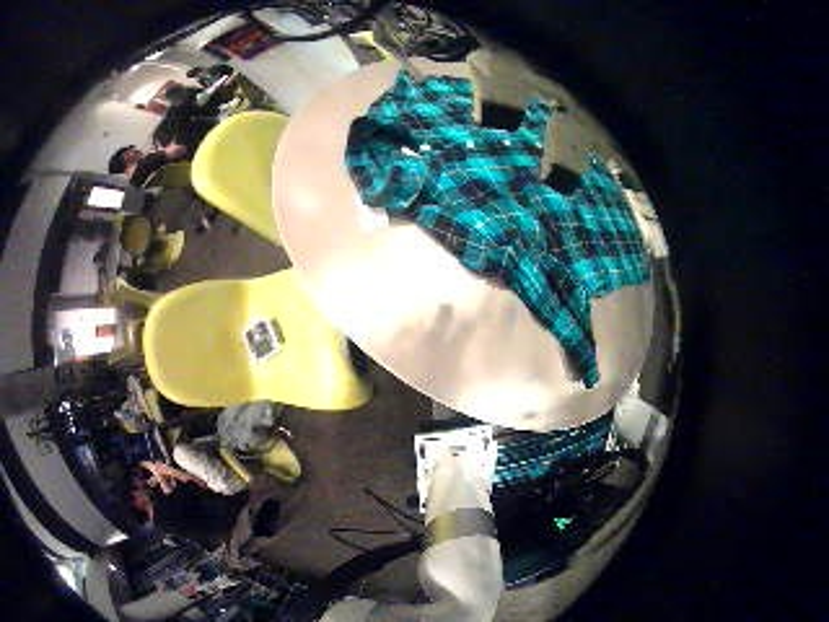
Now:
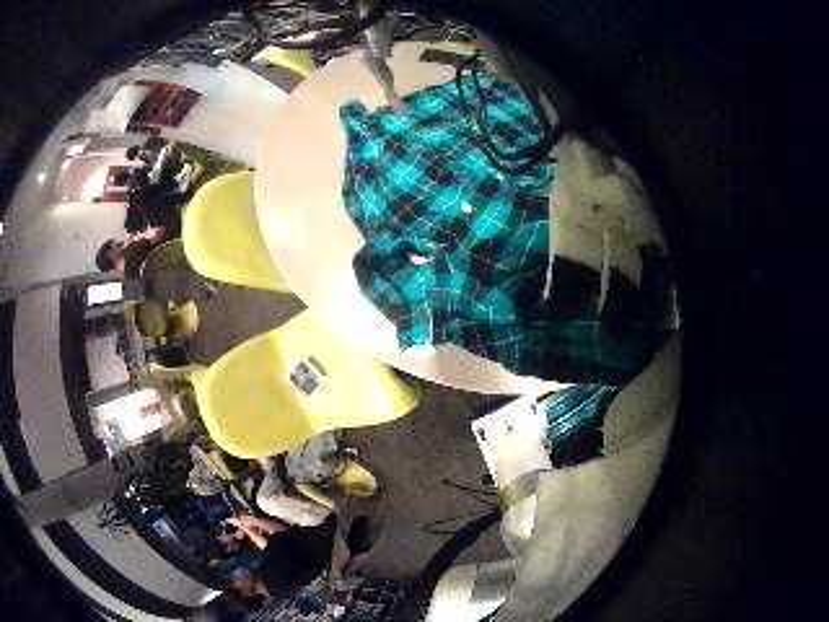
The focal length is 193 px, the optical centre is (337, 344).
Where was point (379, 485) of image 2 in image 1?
[302, 474]
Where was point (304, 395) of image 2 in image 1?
[254, 356]
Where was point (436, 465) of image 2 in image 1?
[365, 471]
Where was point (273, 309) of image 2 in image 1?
[257, 261]
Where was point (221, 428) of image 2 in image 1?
[157, 365]
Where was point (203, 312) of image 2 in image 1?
[189, 244]
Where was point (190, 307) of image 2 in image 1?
[178, 234]
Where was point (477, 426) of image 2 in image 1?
[421, 442]
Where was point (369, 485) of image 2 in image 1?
[291, 471]
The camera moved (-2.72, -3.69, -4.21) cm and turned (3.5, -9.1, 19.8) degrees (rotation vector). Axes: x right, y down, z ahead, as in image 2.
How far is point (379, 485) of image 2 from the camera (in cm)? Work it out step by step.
Match in image 1: (302, 474)
Lens distortion: too large to triangulate
Estimated depth ≈ 129.4 cm
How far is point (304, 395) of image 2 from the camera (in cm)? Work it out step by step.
Match in image 1: (254, 356)
Lens distortion: small
With the camera's turn undone = (254, 356) rotated by (-3.5, 9.1, -19.8) degrees = (298, 388)
Disparity in y = 388 − 395 = -7 px, too small to triangulate
Estimated depth ≈ 81.5 cm
